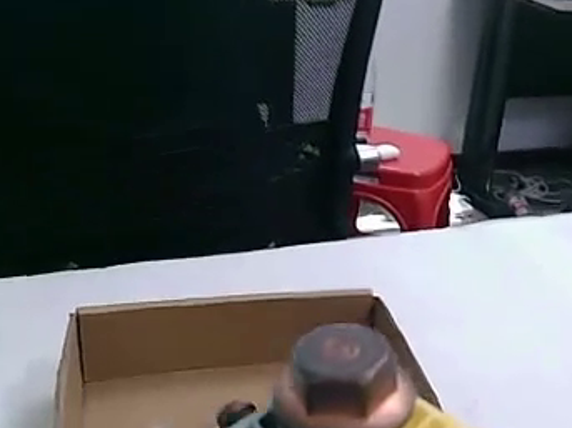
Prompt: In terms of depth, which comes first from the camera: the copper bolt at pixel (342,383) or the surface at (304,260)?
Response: Closer: the copper bolt at pixel (342,383)

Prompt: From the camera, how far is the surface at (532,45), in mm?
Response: Roughly 2116 millimetres.

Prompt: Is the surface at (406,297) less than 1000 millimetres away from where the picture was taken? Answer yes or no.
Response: Yes.

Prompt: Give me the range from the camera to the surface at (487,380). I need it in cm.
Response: The camera is 43.2 centimetres from the surface at (487,380).

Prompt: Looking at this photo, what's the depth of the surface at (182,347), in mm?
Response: It's roughly 407 millimetres from the lens.

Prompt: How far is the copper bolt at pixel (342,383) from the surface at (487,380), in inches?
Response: Best guess: 13.8 inches.

